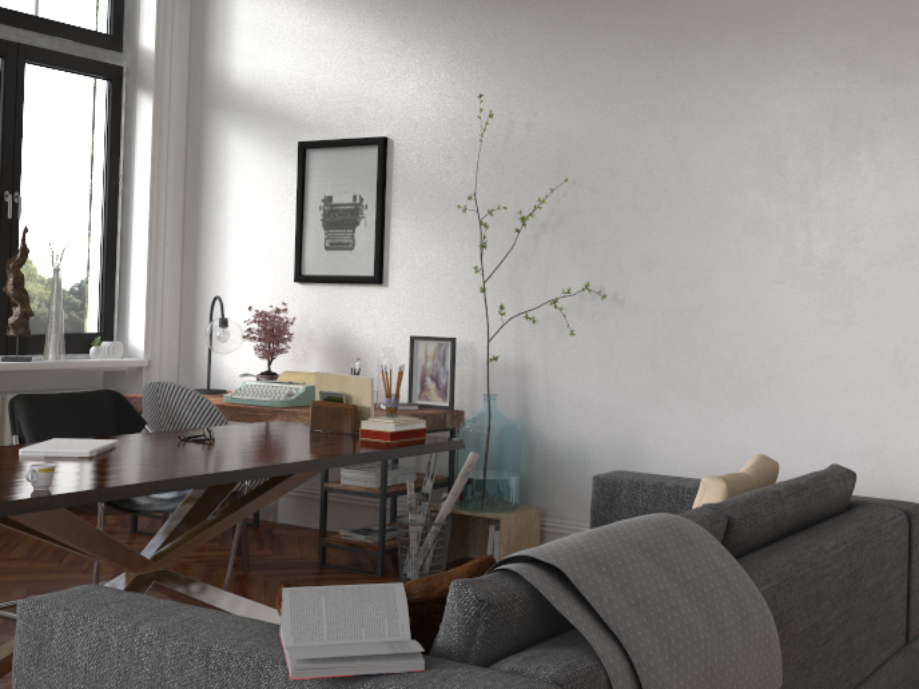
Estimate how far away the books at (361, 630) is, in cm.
213.2
